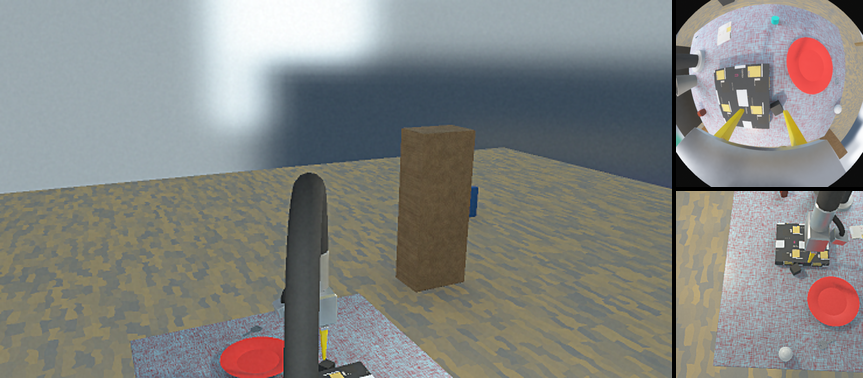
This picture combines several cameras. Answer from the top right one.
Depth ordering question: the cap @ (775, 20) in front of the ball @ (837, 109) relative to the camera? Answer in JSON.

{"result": true}

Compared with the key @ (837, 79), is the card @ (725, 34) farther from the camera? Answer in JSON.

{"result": false}

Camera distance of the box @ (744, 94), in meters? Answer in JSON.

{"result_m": 0.155}

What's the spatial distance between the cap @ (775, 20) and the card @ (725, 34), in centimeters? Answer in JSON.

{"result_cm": 15.7}

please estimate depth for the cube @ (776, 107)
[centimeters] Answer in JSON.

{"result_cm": 16.6}

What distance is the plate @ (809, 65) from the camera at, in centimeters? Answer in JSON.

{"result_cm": 15.4}

